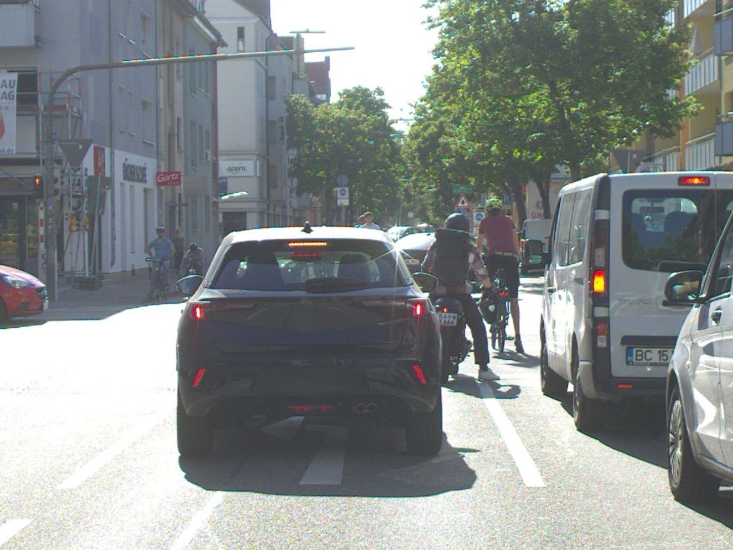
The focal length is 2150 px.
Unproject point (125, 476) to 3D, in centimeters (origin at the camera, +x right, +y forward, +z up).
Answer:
(-148, 1326, -123)

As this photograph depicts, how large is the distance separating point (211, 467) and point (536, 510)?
2836 millimetres

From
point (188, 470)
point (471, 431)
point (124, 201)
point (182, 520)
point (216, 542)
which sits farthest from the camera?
point (124, 201)

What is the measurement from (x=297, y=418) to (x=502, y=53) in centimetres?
5064

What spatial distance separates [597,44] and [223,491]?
164 feet

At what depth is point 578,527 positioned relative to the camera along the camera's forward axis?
11.0m

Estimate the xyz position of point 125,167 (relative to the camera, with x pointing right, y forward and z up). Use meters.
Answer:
(-6.79, 60.60, 3.01)

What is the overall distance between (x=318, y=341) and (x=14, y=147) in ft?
135

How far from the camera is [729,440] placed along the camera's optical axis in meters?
10.9

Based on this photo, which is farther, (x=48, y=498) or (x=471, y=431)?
(x=471, y=431)

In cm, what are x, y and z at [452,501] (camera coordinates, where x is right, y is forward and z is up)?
(48, 1195, -125)

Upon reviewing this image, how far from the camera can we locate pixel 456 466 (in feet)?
44.9

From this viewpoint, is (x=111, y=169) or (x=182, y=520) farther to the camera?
(x=111, y=169)

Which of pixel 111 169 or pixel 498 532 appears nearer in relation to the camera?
pixel 498 532

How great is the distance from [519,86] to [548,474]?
54.7 meters

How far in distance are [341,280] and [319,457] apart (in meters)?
1.22

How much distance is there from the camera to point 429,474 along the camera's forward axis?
13.3 meters

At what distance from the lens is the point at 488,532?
10.8 m

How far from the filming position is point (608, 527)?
11083 millimetres

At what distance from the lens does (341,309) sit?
45.3ft

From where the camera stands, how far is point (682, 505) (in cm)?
1198

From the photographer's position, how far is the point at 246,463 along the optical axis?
13.9 m

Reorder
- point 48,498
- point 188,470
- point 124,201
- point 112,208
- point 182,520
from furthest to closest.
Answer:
point 112,208 > point 124,201 > point 188,470 > point 48,498 > point 182,520
